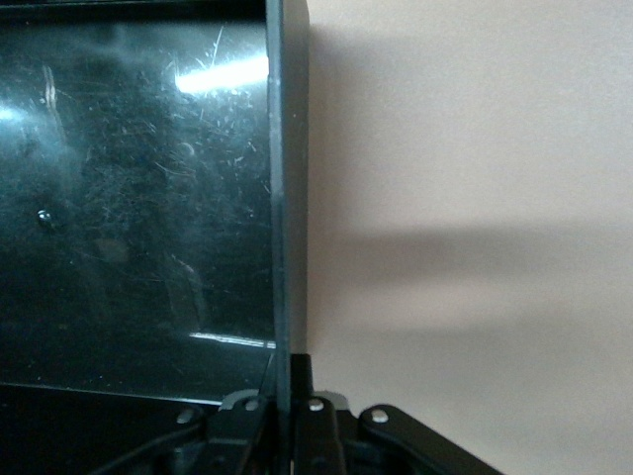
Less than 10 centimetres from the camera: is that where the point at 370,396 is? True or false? False.
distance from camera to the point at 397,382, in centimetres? Roughly 23.5 centimetres.
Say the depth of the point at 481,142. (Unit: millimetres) Roughly 207 millimetres.
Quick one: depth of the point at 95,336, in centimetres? Roughly 23.6 centimetres.
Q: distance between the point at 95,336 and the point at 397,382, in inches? Roughly 7.4 inches.
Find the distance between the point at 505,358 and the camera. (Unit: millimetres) Roughly 224 millimetres.
